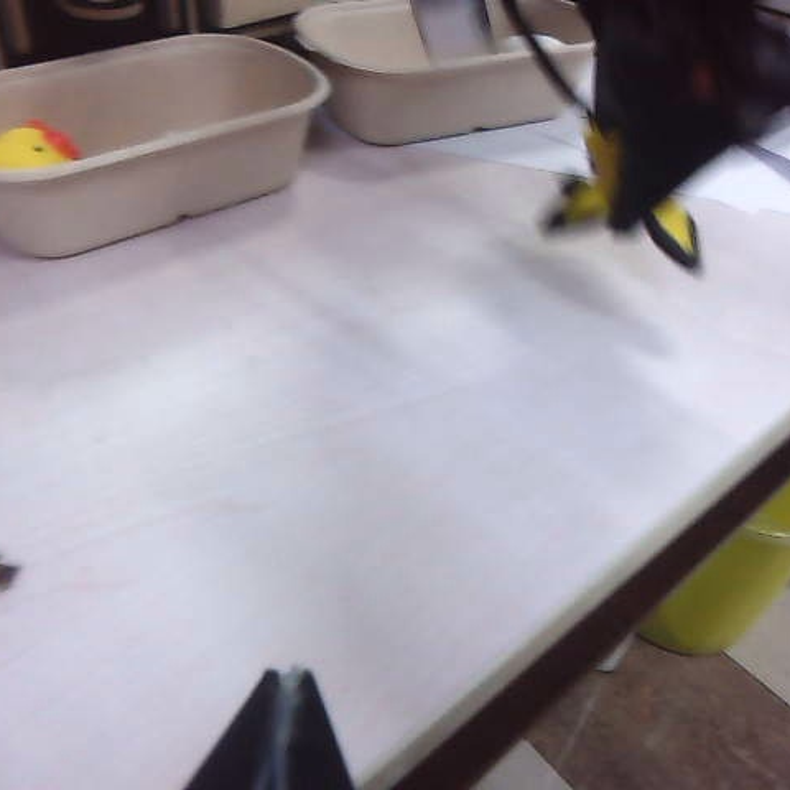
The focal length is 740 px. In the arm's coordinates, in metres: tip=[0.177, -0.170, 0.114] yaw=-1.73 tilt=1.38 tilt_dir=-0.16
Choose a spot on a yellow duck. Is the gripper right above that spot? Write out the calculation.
Yellow duck: at (18, 148)
Where the gripper would land: below the picture
Offset right in the picture ~ -0.139 m
Offset up in the picture ~ 0.262 m
Picture right, in the arm's axes = (cos(yaw), sin(yaw)) = (cos(-1.73), sin(-1.73)) = (-0.159, -0.987)
Picture up, in the arm's axes = (-sin(yaw), cos(yaw)) = (0.987, -0.159)
Move = offset right * picture right + offset up * picture up = -0.139 * (-0.159, -0.987) + 0.262 * (0.987, -0.159) = (0.281, 0.096) m
New position = tip + move = (0.177, -0.170) + (0.281, 0.096) = (0.458, -0.074) m
Length of the move = sqrt(0.281**2 + 0.096**2) = 0.297 m
Lined up (within 0.02 m)? 0.297 >= 0.02, so no
